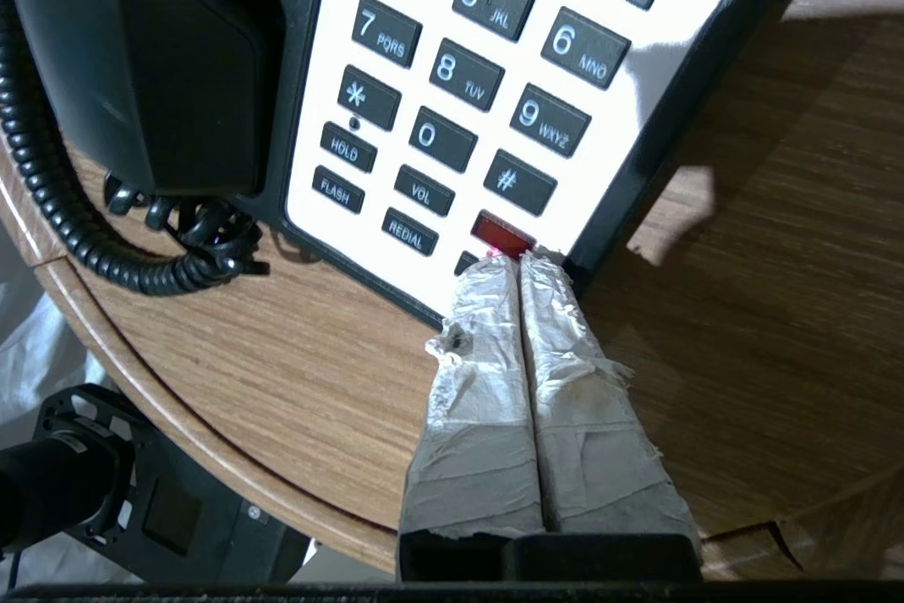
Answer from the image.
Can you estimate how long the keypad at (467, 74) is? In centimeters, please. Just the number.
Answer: 1.4
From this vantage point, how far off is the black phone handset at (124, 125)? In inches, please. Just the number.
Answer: 4.7
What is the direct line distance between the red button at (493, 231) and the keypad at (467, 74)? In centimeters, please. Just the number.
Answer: 3.5
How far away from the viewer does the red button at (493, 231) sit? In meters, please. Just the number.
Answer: 0.127
